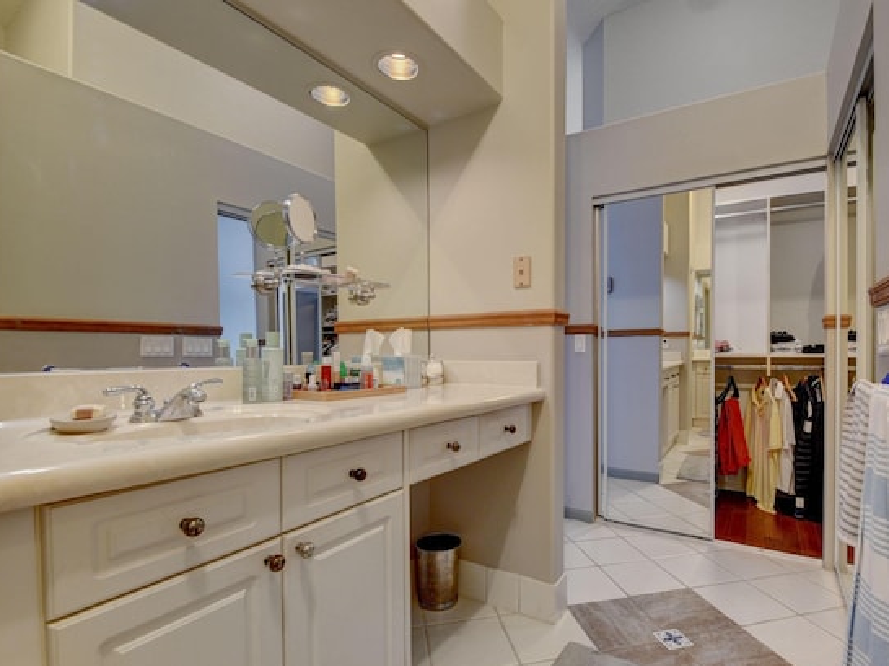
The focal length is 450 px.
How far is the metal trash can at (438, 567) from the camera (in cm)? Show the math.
Edge pixels: (437, 532), (437, 610)
Actual size ~ 31.7 cm
Apparent size = 610 - 532 = 78 px
Distance from the camera = focal length * actual size / apparent size = 450 * 31.7 / 78 = 182.9 cm
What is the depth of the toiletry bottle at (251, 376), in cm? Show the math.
Edge pixels: (251, 345), (251, 403)
Actual size ~ 17.2 cm
Apparent size = 403 - 345 = 58 px
Distance from the camera = focal length * actual size / apparent size = 450 * 17.2 / 58 = 133.4 cm
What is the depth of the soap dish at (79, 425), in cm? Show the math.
Edge pixels: (50, 424), (115, 422)
Actual size ~ 12.6 cm
Apparent size = sqrt((115 - 50)**2 + (424 - 422)**2) = 65 px
Distance from the camera = focal length * actual size / apparent size = 450 * 12.6 / 65 = 87.2 cm
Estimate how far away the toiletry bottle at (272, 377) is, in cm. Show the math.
Edge pixels: (272, 347), (273, 402)
Actual size ~ 16.9 cm
Apparent size = sqrt((273 - 272)**2 + (402 - 347)**2) = 55 px
Distance from the camera = focal length * actual size / apparent size = 450 * 16.9 / 55 = 138.3 cm
